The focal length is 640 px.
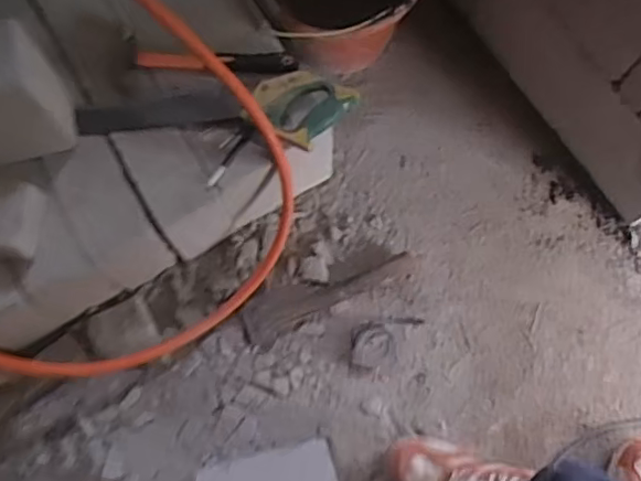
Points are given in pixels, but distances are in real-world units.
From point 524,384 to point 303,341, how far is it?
37.2 cm

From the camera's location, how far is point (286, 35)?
1012 millimetres

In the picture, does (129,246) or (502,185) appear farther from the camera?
(502,185)

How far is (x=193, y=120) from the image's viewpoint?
3.190 feet

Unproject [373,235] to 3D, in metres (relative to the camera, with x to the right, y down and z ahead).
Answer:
(0.093, -0.009, 1.132)

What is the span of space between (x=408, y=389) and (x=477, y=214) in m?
0.333

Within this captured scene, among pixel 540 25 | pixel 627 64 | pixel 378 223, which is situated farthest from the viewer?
pixel 378 223

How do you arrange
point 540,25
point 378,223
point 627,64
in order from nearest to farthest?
point 627,64 → point 540,25 → point 378,223

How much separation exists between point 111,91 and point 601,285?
87.6cm

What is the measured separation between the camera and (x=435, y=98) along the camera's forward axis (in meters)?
1.197

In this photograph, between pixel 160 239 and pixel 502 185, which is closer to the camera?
pixel 160 239

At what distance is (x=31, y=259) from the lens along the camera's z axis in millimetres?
897

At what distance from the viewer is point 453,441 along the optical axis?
104.1 centimetres

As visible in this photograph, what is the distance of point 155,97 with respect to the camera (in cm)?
100.2

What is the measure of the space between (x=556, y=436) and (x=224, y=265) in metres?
0.609

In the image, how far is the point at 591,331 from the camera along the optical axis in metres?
1.094

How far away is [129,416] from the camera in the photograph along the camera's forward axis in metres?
1.043

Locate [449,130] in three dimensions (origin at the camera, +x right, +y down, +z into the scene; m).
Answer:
(0.236, -0.201, 1.183)

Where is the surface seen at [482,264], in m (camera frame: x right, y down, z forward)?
(0.282, 0.041, 1.129)

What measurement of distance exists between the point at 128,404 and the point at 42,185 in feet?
1.256

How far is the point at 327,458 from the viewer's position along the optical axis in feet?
3.142

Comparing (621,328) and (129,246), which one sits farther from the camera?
(621,328)

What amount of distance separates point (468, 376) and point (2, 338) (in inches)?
29.60
